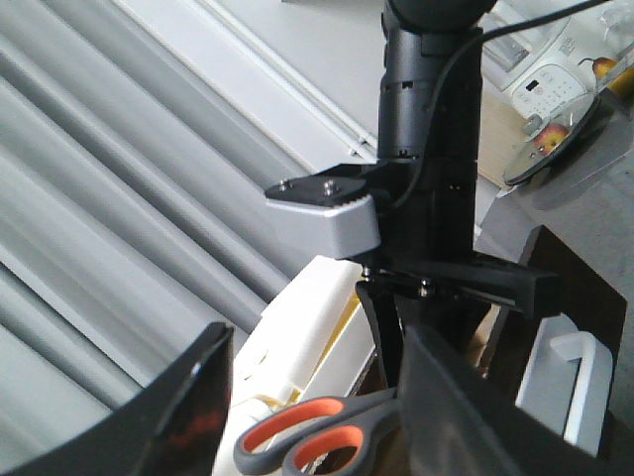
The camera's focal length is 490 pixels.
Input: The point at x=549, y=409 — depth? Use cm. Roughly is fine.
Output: 24
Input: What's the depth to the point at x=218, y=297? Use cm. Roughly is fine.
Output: 87
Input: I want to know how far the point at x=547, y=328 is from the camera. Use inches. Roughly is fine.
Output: 11
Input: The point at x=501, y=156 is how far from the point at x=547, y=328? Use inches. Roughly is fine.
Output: 38
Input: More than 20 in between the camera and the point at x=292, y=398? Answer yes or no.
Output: No
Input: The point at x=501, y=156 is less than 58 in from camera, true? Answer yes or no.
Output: Yes
